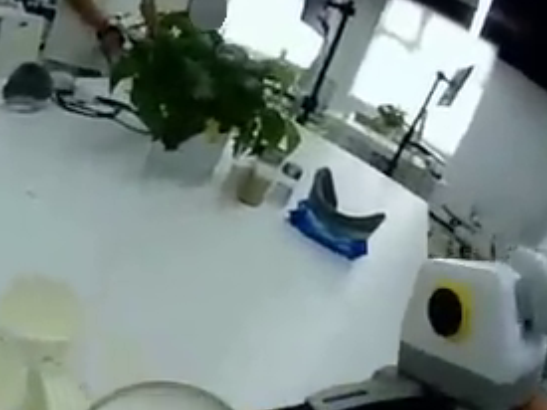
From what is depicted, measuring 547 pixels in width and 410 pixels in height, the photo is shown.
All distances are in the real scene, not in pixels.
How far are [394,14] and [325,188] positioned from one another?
5.13 metres

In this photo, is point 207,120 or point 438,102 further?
point 438,102

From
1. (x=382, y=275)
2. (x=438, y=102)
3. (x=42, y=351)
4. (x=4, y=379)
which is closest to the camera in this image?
(x=4, y=379)

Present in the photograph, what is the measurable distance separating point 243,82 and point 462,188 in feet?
16.24

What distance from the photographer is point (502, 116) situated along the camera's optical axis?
4.76m

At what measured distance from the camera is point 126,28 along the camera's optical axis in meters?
1.32

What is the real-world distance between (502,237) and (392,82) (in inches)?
91.43

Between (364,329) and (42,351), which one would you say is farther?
(364,329)

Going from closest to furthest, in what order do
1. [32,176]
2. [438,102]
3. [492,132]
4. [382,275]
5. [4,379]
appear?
[4,379] → [32,176] → [382,275] → [438,102] → [492,132]

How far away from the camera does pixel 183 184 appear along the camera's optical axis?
79.7 cm

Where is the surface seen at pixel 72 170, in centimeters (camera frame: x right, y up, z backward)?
(-33.2, 6.6, -64.9)

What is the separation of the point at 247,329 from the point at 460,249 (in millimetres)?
4255

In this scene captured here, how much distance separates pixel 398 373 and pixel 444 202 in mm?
5334

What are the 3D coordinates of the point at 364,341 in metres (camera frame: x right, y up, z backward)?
(0.146, -0.197, -0.607)

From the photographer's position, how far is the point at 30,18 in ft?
8.20

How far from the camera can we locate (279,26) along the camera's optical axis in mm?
5479

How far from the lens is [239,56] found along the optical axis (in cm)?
76.6

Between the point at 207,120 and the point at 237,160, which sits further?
the point at 237,160

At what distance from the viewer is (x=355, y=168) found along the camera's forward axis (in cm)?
174.5

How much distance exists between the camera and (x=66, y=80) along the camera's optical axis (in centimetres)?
98.4

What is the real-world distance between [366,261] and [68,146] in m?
0.65

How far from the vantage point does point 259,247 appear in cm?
70.7

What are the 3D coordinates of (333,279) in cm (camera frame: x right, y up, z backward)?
(10.8, -12.7, -73.1)
